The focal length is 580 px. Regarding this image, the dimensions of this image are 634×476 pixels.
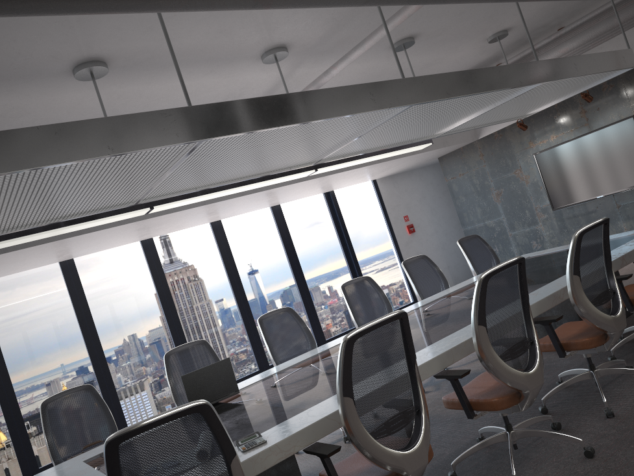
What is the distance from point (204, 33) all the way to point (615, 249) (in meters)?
3.84

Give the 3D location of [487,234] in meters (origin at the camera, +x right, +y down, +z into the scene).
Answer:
(3.05, -0.06, 10.29)

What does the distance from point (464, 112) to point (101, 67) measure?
10.0 feet

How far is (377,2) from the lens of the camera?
3.37 meters

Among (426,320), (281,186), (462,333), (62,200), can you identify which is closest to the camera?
(62,200)

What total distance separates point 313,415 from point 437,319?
187cm

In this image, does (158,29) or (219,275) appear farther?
(219,275)

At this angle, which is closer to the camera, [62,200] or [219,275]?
[62,200]

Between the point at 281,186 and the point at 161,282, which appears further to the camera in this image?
the point at 161,282

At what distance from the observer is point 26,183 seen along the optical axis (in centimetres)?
284

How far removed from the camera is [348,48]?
18.6ft

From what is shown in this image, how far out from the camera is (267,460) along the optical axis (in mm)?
2634

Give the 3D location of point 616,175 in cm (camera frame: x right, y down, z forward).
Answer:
(421, -88, 810)

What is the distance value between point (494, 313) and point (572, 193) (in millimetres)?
6276

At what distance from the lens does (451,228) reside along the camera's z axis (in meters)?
11.8

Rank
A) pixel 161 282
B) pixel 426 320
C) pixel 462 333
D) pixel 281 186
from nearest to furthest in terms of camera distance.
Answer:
1. pixel 462 333
2. pixel 426 320
3. pixel 281 186
4. pixel 161 282

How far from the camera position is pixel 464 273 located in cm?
1173

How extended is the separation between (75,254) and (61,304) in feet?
2.54

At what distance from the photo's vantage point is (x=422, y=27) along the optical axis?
578 centimetres

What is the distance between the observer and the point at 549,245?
937 cm

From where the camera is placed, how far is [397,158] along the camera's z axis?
29.0 feet

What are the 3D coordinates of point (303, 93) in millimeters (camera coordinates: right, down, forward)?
(-83, -871, 3484)

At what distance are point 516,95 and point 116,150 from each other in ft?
12.2
